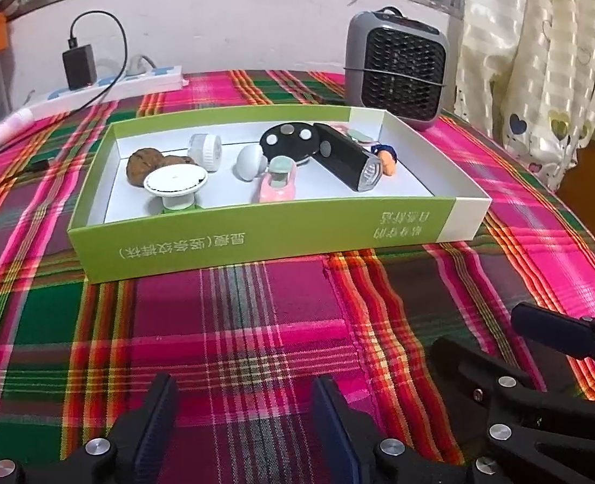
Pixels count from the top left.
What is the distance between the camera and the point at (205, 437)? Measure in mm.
100 millimetres.

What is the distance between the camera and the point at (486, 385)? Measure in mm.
97 millimetres.

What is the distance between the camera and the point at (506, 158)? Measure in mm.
387 millimetres.

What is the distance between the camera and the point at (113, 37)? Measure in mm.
458 millimetres.

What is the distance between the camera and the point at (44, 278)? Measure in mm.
144 millimetres.

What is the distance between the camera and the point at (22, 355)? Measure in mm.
108 millimetres.

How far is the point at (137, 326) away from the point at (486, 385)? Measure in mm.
145 millimetres.

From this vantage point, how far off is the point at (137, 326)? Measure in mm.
132 millimetres.

